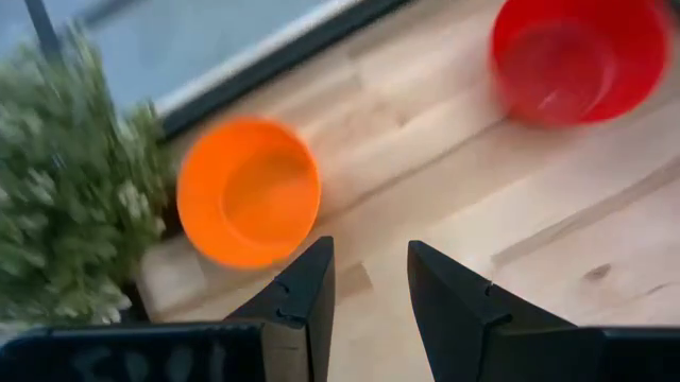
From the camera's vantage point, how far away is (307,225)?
0.999 ft

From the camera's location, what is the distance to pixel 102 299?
205mm

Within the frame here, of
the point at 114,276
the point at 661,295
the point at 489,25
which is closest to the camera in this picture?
the point at 114,276

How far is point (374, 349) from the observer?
11.94 inches

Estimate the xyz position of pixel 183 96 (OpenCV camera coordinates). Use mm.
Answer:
(-167, -102, 356)

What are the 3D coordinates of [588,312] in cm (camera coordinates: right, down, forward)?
(20.7, 10.0, 28.8)

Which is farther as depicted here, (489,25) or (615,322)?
(489,25)

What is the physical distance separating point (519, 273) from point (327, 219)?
0.177 m

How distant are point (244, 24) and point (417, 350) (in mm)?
366

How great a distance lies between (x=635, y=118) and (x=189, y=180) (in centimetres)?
40.7

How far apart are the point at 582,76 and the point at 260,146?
30.6cm

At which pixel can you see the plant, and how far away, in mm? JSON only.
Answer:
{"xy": [64, 191], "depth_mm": 183}

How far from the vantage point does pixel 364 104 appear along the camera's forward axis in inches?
13.38

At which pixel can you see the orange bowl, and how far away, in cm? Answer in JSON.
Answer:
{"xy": [250, 191], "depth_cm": 33.1}

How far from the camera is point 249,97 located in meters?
0.353

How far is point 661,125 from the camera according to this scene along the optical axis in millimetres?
306

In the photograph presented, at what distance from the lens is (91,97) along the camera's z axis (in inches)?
8.59

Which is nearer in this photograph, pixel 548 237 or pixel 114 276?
pixel 114 276

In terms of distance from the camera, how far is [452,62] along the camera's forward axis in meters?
0.336
